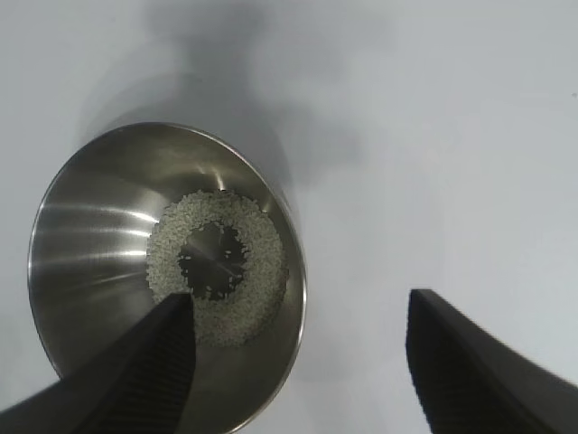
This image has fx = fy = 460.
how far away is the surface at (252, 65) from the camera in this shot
From where the picture was taken, the surface at (252, 65) is about 391 mm away.
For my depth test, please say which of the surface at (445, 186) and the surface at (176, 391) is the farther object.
Of the surface at (445, 186) and the surface at (176, 391), the more distant from the viewpoint is the surface at (445, 186).
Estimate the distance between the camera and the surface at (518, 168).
The depth at the surface at (518, 168) is 336 mm.
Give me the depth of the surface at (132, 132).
The camera sees the surface at (132, 132) at a depth of 330 mm.
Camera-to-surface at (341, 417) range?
The depth of the surface at (341, 417) is 359 mm.
